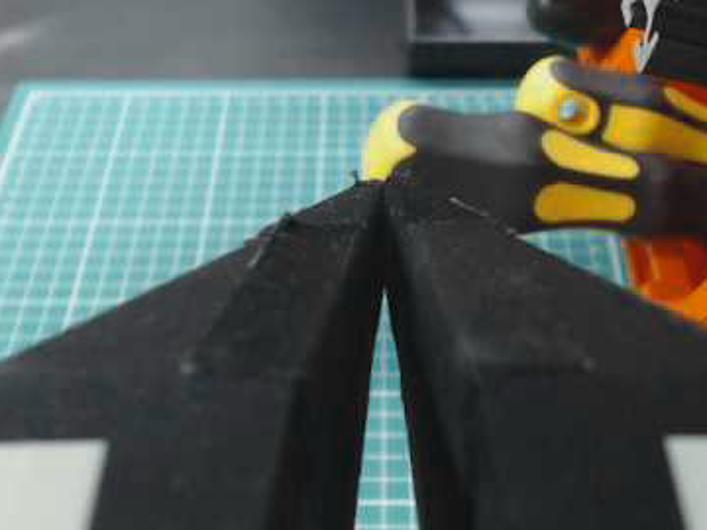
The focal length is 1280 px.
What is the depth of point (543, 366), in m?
0.08
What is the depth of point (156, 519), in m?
0.07
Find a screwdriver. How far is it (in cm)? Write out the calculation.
Pixel: (515, 167)
Edges: (553, 226), (573, 136)
Apparent size = sqrt((573 - 553)^2 + (226 - 136)^2) = 92 px
Actual size ≈ 2.3 cm
Distance from the camera = focal length * actual size / apparent size = 1280 * 2.3 / 92 = 32.0 cm
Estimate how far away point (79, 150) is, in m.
0.55
